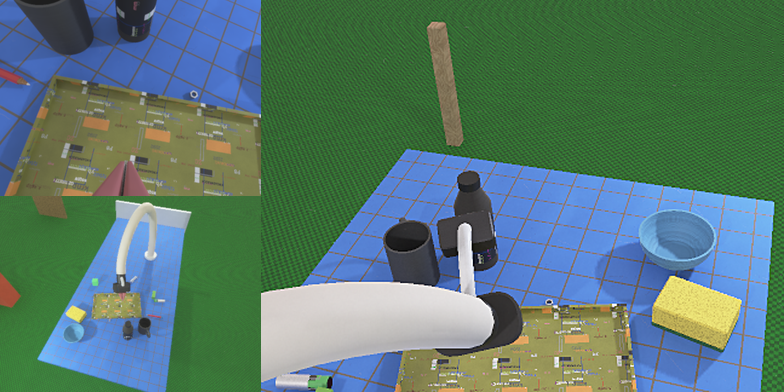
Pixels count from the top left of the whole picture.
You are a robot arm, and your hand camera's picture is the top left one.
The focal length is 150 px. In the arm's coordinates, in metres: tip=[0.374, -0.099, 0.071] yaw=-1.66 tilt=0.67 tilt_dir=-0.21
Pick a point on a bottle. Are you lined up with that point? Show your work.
Bottle: at (135, 7)
Spot straight below the gripper: (126, 156)
Offset right in the picture ≈ 0.007 m
Offset up in the picture ≈ 0.157 m
Picture right, in the arm's axes = (cos(yaw), sin(yaw)) = (cos(-1.66), sin(-1.66)) = (-0.089, -0.996)
Picture up, in the arm's axes = (-sin(yaw), cos(yaw)) = (0.996, -0.089)
Move = offset right × picture right + offset up × picture up = 0.007 × (-0.089, -0.996) + 0.157 × (0.996, -0.089) = (0.156, -0.021) m
New position = tip + move = (0.374, -0.099) + (0.156, -0.021) = (0.530, -0.120) m
Length of the move = √(0.156² + (-0.021)²) = 0.157 m
Lined up (within 0.02 m)? 0.157 ≥ 0.02, so no
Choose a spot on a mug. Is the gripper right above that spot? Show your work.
Mug: at (57, 17)
Spot straight below the gripper: (126, 156)
Offset right in the picture ≈ -0.072 m
Offset up in the picture ≈ 0.134 m
Picture right, in the arm's axes = (cos(yaw), sin(yaw)) = (cos(-1.66), sin(-1.66)) = (-0.089, -0.996)
Picture up, in the arm's axes = (-sin(yaw), cos(yaw)) = (0.996, -0.089)
Move = offset right × picture right + offset up × picture up = -0.072 × (-0.089, -0.996) + 0.134 × (0.996, -0.089) = (0.140, 0.060) m
New position = tip + move = (0.374, -0.099) + (0.140, 0.060) = (0.514, -0.039) m
Length of the move = √(0.140² + 0.060²) = 0.152 m
Lined up (within 0.02 m)? 0.152 ≥ 0.02, so no
